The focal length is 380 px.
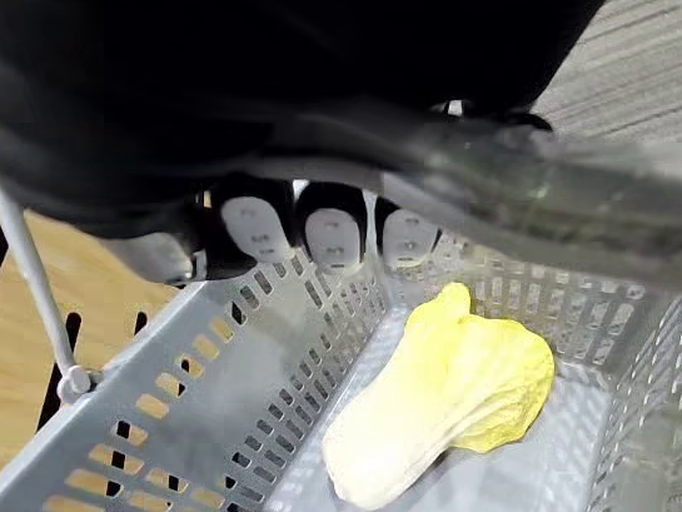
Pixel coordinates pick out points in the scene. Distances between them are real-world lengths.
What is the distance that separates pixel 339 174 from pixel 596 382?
0.311 metres

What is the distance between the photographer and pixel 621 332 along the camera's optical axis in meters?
0.258

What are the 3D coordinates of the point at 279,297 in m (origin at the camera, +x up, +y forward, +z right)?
(-0.029, 0.265, -0.043)

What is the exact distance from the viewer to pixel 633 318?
0.245 metres

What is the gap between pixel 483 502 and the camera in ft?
0.849

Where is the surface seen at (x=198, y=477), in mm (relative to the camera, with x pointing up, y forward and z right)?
(-141, 231, -91)

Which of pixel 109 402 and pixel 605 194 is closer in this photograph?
pixel 605 194

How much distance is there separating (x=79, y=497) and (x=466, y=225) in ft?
0.699

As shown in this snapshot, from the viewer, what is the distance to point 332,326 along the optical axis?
321 millimetres

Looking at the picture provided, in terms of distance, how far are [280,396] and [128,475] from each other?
0.380 feet

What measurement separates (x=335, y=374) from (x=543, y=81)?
31.2cm

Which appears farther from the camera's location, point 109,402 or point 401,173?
point 109,402

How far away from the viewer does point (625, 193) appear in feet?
0.169

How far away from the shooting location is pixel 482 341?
11.20 inches

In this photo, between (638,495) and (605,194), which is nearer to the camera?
(605,194)

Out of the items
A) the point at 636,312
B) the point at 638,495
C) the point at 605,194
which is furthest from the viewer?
the point at 636,312

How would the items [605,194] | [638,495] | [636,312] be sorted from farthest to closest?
1. [636,312]
2. [638,495]
3. [605,194]

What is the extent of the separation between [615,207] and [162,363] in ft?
0.674

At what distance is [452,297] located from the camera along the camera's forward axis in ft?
1.009

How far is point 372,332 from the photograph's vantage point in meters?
0.378

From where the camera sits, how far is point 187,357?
0.690 feet

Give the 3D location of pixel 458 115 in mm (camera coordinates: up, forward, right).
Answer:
(23, 64, 19)

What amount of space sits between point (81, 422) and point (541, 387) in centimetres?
28.6
